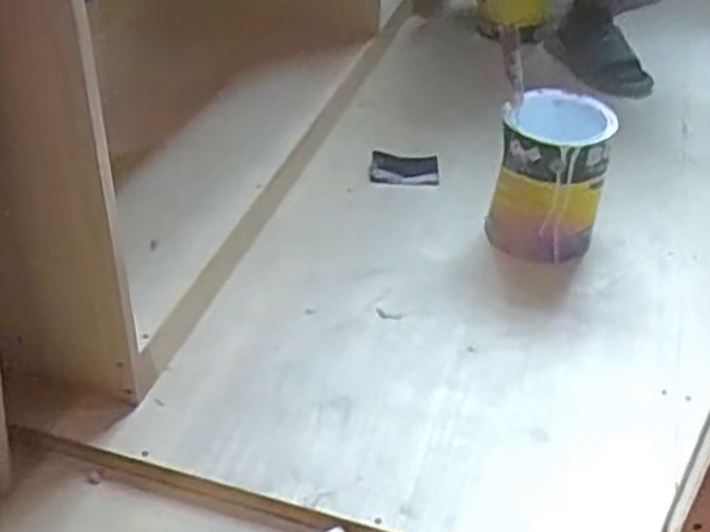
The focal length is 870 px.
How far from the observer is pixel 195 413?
102.8 centimetres

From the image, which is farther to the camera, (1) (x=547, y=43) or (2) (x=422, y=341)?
(1) (x=547, y=43)

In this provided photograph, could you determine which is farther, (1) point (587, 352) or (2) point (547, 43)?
(2) point (547, 43)

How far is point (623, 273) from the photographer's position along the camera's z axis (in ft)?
3.940

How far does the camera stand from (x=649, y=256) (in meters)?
1.220

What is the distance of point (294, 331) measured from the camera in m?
1.162

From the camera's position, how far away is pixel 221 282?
3.866 ft

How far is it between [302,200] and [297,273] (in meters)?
0.163

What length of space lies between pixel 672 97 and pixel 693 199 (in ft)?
0.915

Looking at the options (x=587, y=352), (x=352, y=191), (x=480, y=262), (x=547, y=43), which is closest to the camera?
(x=587, y=352)

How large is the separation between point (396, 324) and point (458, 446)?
0.219m

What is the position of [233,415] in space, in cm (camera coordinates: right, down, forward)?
(-14.4, 17.6, 103.4)

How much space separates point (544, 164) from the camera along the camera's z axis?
3.644ft

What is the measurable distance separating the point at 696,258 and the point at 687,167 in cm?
22.6

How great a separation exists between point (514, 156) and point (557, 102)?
0.132m

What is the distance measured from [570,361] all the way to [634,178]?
41.5 cm

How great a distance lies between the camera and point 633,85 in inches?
60.21

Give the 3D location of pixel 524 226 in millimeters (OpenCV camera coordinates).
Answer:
(229, -53, 1168)

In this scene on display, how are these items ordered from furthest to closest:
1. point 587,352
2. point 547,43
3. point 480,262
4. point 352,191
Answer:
point 547,43, point 352,191, point 480,262, point 587,352

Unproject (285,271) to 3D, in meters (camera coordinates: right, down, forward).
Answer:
(-0.101, 0.008, 1.269)

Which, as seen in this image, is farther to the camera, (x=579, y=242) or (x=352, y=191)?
(x=352, y=191)

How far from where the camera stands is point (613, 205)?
1.300 m

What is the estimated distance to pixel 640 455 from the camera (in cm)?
96.7
